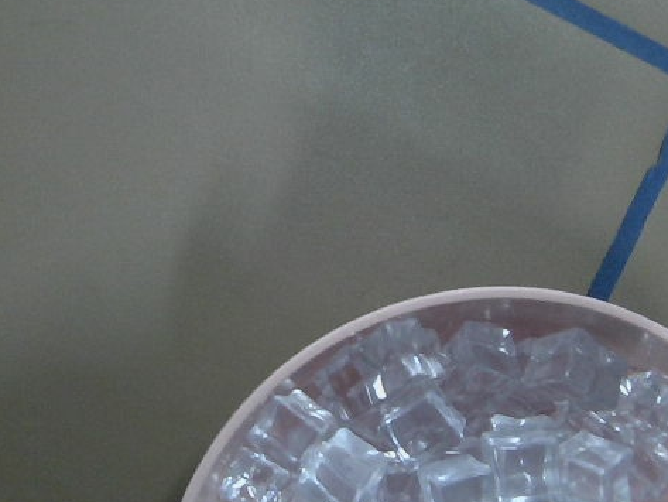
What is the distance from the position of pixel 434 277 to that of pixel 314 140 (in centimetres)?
8.0

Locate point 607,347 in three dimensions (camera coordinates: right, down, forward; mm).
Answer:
(93, 33, 227)

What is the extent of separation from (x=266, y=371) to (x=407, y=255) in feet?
0.263

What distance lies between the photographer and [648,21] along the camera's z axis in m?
0.302

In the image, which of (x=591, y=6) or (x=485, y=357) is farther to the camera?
(x=591, y=6)

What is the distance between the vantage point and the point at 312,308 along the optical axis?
0.286m

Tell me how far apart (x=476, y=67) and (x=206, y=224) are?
13.7 cm

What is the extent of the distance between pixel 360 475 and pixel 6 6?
0.242 metres

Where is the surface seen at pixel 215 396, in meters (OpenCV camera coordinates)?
(-0.052, 0.064, 0.281)

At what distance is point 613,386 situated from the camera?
0.765ft

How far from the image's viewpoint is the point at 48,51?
276 mm

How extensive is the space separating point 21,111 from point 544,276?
0.784 ft

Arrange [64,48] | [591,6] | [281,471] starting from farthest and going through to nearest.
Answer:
[591,6] → [64,48] → [281,471]

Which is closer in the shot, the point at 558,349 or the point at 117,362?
the point at 558,349

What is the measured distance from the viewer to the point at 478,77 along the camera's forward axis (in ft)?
0.965

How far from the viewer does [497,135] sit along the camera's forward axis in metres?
0.295

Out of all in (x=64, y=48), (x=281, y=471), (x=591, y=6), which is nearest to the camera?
(x=281, y=471)

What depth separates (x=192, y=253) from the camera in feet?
0.922

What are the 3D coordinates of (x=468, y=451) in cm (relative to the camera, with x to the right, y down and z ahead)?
(4.8, 7.1, 23.4)

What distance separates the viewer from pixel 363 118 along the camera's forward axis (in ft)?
0.948

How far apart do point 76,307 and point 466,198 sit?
177 millimetres

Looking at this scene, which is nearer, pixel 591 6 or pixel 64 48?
pixel 64 48

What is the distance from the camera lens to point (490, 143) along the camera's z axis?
11.59 inches
